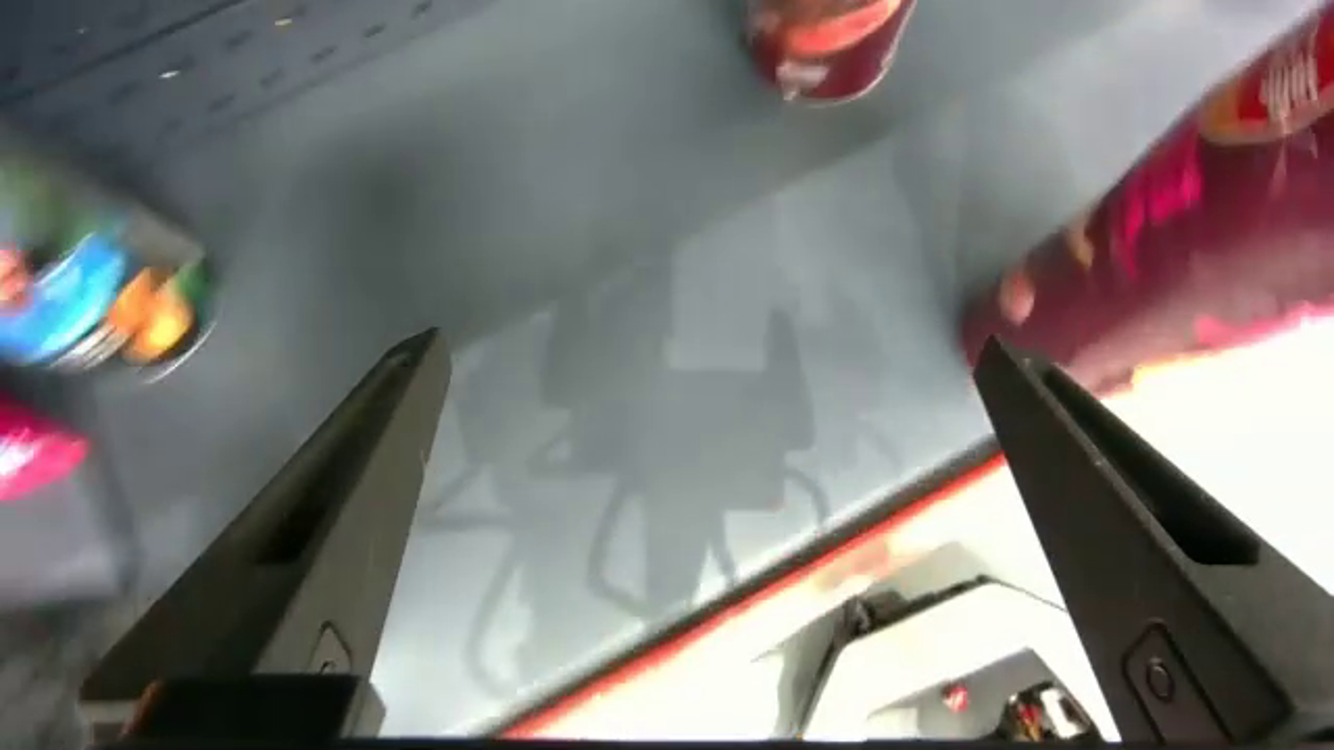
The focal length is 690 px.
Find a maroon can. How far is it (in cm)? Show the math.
Location: (1189, 267)
Endpoints: (1134, 165), (1279, 329)
Span in pixels = √((1279 - 1134)² + (329 - 165)²) = 219 px
True span ≈ 5.4 cm
Distance from the camera = focal length · true span / span in pixels = 690 · 5.4 / 219 = 17.0 cm
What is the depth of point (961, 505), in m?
0.28
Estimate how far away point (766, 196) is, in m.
0.30
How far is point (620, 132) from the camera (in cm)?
31.5
